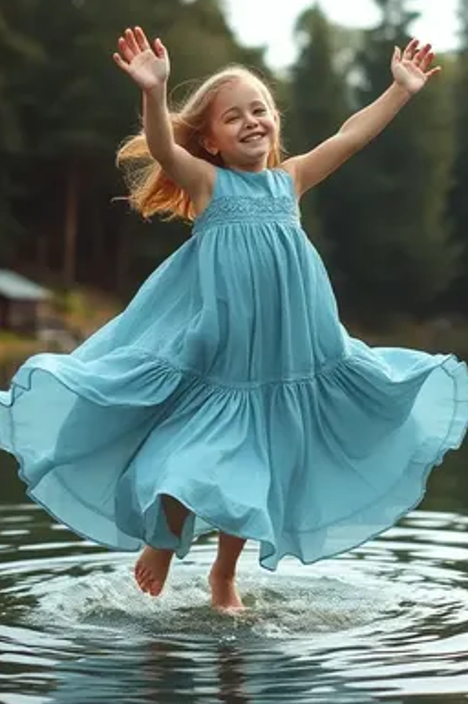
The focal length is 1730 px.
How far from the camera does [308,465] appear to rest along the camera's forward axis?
6218 millimetres

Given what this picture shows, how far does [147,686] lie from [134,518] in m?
1.36

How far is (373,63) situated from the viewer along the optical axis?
6557 cm

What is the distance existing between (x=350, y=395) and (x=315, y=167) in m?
0.94

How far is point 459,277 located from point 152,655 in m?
65.8

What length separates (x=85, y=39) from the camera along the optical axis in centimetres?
5462

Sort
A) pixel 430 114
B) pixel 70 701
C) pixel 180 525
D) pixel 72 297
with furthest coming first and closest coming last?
pixel 430 114 → pixel 72 297 → pixel 180 525 → pixel 70 701

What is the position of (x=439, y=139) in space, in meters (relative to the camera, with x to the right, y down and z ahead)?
(7.85, -8.09, 65.71)

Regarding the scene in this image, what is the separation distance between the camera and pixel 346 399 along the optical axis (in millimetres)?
6276

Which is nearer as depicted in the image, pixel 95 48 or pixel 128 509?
pixel 128 509

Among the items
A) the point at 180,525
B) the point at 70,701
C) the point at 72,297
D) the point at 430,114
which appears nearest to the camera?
the point at 70,701

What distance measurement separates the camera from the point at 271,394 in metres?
6.17

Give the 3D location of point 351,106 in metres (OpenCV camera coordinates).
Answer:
(4.58, -9.51, 66.82)

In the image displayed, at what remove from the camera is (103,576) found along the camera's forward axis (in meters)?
7.01

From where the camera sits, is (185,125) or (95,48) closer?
(185,125)

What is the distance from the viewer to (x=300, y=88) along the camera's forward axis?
64105 millimetres

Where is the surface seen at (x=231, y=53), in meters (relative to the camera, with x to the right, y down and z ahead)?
(-0.09, -9.95, 57.39)

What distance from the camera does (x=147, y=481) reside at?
233 inches

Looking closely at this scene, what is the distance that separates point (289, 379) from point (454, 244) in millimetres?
63487

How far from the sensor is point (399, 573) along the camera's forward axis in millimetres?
7109

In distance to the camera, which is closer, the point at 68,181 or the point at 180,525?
the point at 180,525

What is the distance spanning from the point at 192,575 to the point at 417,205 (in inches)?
2280

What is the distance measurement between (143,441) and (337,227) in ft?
191
